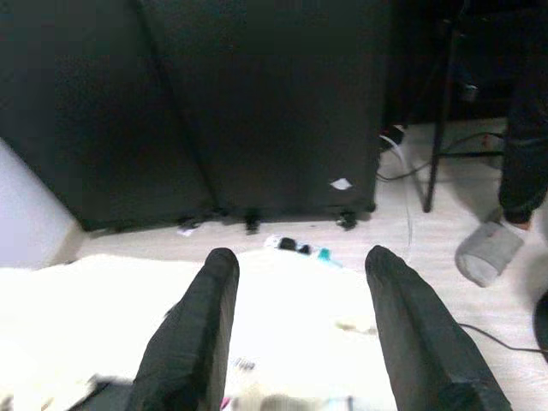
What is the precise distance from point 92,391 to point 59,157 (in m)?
0.779

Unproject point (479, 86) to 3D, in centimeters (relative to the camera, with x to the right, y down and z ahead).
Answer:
(47.5, -28.2, 81.3)

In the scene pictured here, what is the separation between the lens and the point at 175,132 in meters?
0.842

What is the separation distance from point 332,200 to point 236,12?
55.6cm

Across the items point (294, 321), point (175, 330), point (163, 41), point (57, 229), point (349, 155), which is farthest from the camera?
point (57, 229)

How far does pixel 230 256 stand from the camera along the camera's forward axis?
0.100 meters

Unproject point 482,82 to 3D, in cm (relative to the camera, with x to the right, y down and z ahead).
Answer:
(48.0, -28.9, 81.1)

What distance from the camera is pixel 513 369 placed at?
2.487 ft

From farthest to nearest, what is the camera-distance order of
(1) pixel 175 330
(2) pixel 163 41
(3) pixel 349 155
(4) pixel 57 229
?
(4) pixel 57 229 > (3) pixel 349 155 > (2) pixel 163 41 > (1) pixel 175 330

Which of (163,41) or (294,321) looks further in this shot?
(163,41)

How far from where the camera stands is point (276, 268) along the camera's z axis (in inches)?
15.48

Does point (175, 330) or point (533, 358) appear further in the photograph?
point (533, 358)

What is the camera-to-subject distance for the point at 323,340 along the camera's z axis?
35.5cm

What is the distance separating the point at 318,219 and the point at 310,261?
0.694 metres

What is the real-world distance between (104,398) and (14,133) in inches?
31.98

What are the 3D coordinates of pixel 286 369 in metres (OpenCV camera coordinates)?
(0.009, 0.150, 0.321)

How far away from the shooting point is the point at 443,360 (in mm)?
63

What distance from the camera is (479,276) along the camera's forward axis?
35.16 inches

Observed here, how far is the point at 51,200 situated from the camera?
1.053m

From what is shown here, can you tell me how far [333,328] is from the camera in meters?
0.372

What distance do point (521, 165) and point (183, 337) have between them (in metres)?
0.920

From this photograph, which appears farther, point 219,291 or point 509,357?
point 509,357

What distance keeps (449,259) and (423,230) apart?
11.4 centimetres
